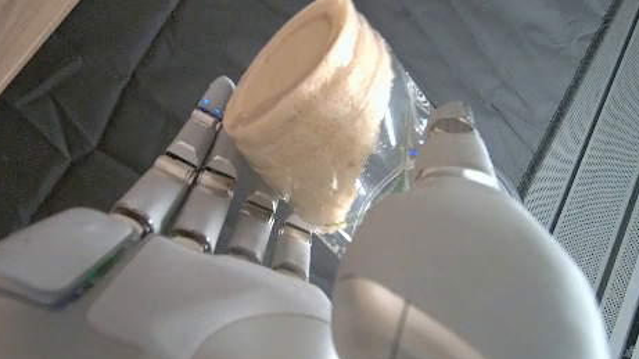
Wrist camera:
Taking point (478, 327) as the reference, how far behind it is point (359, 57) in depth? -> Around 1.8 inches
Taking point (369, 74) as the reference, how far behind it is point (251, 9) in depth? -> Around 14.3 inches
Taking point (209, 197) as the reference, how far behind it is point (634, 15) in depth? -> Around 55.1 inches
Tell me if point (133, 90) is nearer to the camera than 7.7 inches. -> Nope
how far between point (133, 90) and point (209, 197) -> Around 14.9 inches
